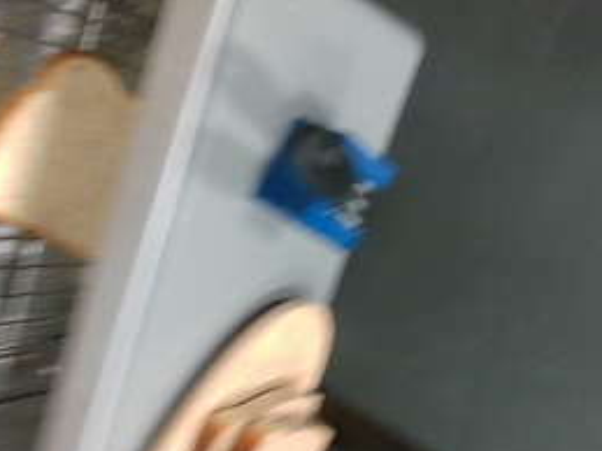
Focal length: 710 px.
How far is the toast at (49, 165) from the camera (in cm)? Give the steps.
Actual size ≈ 9.7 cm
Opposite edges: (23, 228), (96, 57)
Size in pixels = sqrt((96 - 23)^2 + (228 - 57)^2) = 186 px
Distance = focal length * actual size / size in pixels = 710 * 9.7 / 186 = 37.0 cm
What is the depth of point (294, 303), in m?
0.410
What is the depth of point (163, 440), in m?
0.361
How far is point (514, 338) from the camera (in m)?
0.573
